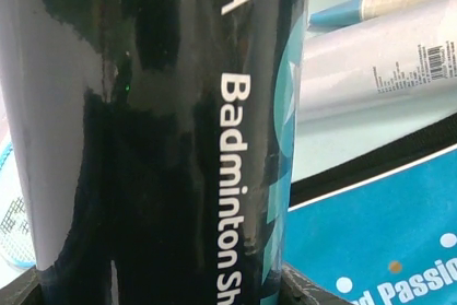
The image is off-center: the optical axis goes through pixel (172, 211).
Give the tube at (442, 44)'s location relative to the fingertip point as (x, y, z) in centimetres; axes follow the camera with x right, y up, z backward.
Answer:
[18.1, 12.8, -13.1]
